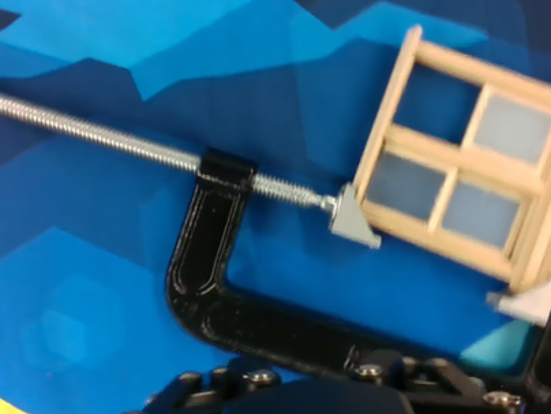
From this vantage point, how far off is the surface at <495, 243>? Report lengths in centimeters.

It's 43 centimeters away.

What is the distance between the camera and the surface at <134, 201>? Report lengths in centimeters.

I'd say 45 centimeters.

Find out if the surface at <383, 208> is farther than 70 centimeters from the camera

no

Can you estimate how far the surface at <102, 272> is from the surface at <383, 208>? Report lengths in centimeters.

Somewhere around 21 centimeters.

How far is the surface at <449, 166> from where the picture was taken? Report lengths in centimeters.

Its depth is about 43 centimeters.

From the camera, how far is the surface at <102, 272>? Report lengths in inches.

Roughly 18 inches.

